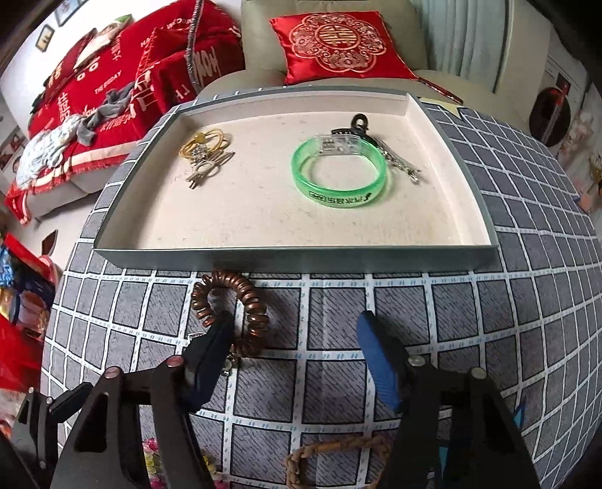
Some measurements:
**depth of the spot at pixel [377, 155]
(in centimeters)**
about 16.8 cm

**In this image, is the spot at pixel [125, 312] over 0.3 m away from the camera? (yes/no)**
no

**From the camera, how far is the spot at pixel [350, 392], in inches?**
about 4.2 in

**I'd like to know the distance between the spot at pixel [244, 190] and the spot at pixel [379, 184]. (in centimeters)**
about 10.5 cm

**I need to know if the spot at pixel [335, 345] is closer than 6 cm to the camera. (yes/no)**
no

